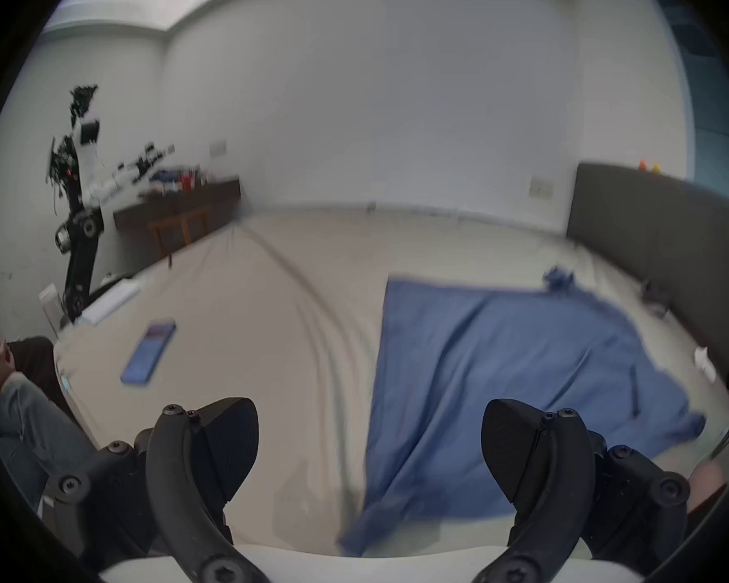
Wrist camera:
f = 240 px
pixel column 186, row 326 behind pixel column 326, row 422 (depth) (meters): 0.14
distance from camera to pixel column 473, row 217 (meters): 1.28
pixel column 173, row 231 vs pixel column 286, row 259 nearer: pixel column 286, row 259
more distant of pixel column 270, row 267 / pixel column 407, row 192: pixel column 407, row 192
